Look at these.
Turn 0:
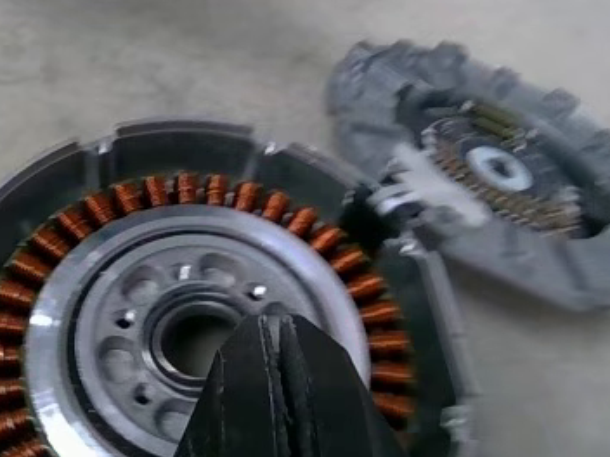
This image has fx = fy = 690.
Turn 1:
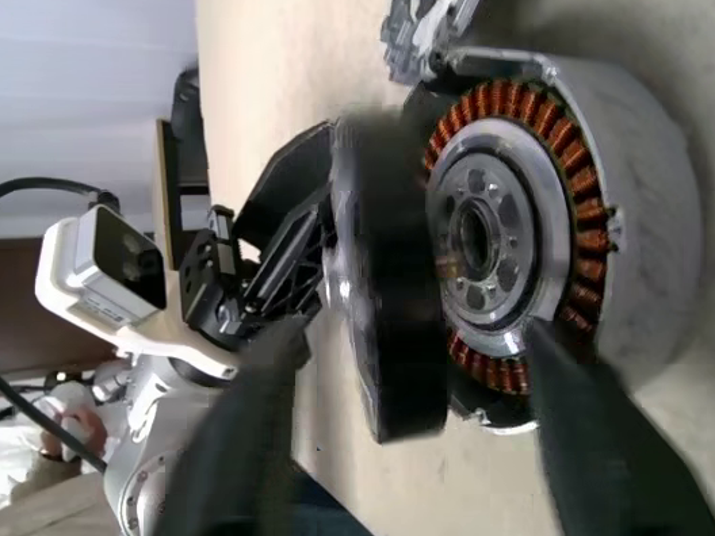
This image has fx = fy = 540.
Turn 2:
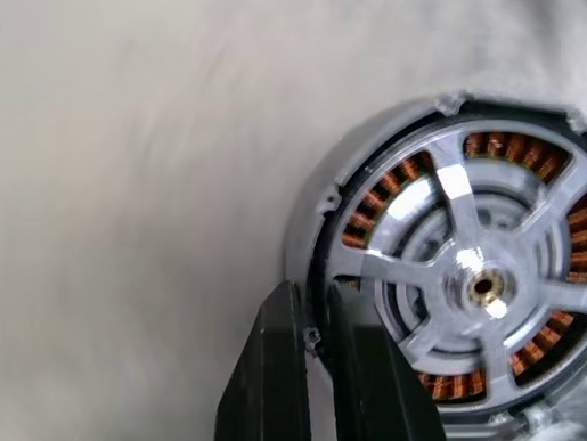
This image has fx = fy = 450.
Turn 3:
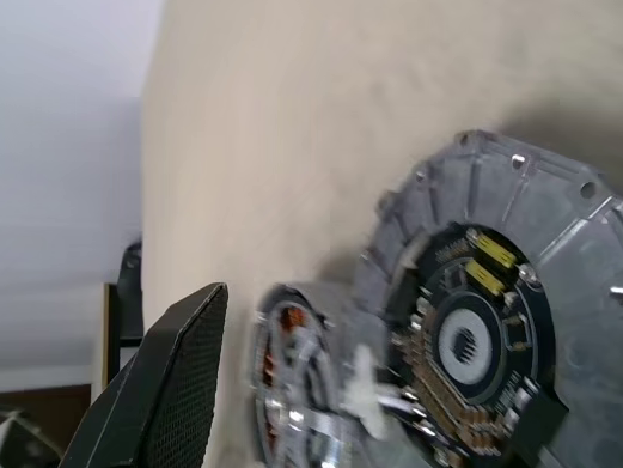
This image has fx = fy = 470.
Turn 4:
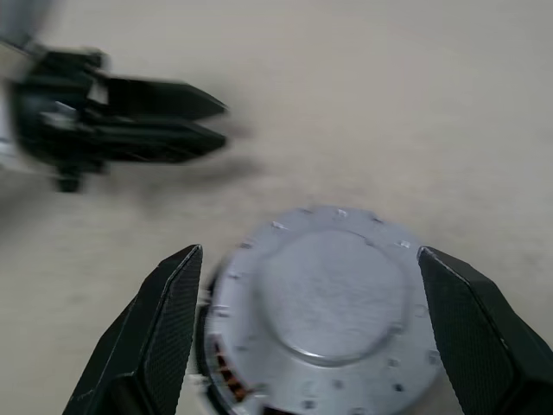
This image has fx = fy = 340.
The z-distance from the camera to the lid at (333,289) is 114 mm.
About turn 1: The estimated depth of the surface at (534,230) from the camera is 108 mm.
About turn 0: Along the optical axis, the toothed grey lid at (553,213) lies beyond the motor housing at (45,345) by 68 mm.
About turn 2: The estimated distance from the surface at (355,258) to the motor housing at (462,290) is 27 mm.
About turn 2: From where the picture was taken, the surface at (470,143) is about 101 mm away.
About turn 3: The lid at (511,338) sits 93 mm from the camera.
